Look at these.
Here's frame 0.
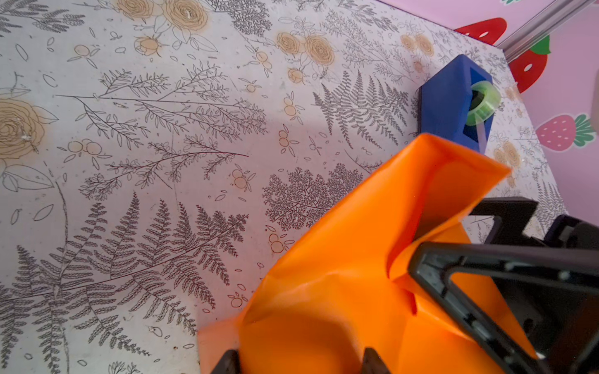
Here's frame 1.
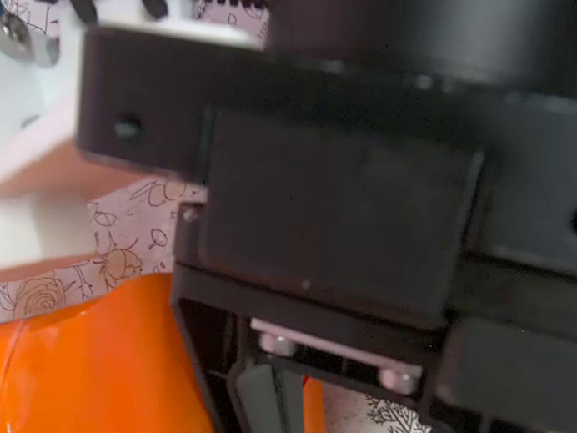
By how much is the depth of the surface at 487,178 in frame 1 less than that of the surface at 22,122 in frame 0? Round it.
5 in.
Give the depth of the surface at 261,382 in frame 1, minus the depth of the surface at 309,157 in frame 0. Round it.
-7 in.
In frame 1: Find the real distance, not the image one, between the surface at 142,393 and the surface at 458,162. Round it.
Around 3 in.
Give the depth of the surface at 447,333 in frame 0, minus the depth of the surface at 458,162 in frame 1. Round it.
3 in.
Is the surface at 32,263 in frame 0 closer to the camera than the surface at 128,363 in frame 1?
No.
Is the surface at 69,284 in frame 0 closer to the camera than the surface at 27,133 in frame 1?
No.
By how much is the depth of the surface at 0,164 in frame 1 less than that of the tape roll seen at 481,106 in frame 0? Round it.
8 in.
